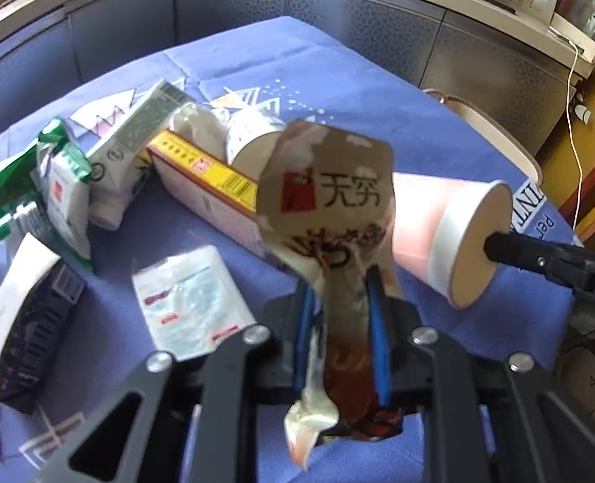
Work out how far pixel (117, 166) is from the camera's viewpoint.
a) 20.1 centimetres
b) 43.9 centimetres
a
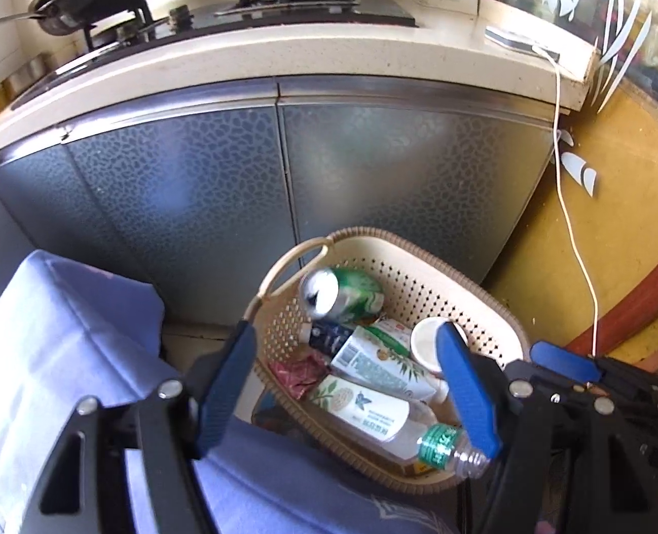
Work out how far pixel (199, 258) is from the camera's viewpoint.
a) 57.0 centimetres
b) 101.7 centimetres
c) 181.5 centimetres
a
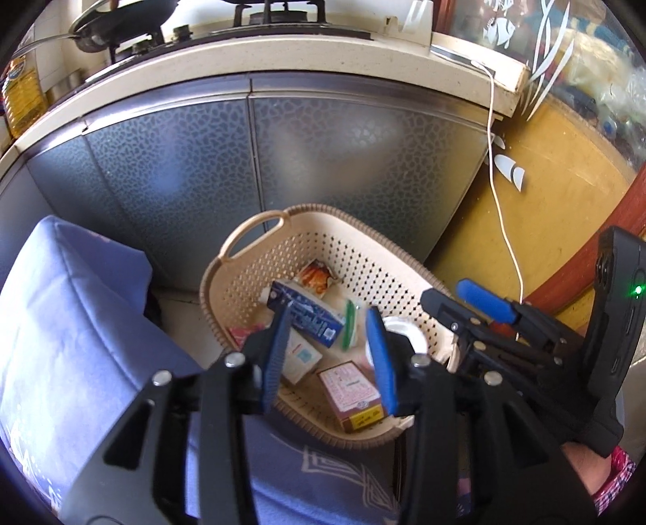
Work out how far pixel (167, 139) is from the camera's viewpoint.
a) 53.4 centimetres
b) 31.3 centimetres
b
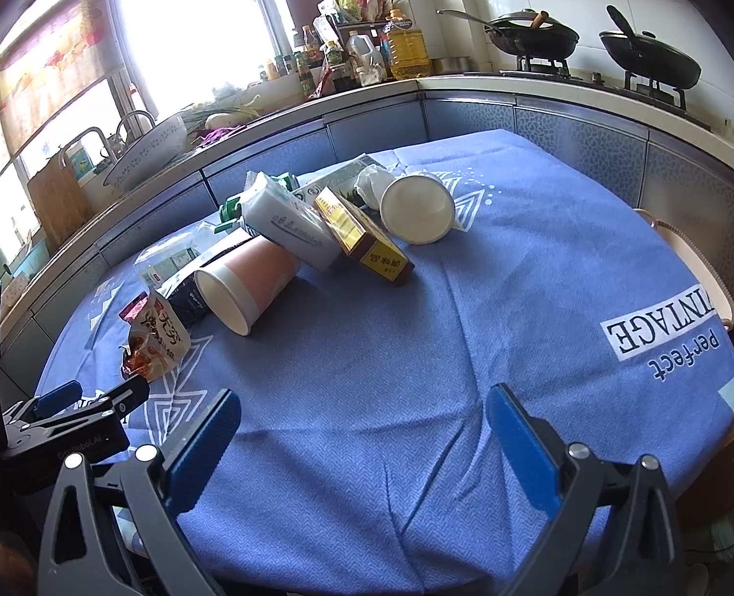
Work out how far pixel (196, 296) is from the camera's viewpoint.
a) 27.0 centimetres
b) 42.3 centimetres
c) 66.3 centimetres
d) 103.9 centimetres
a
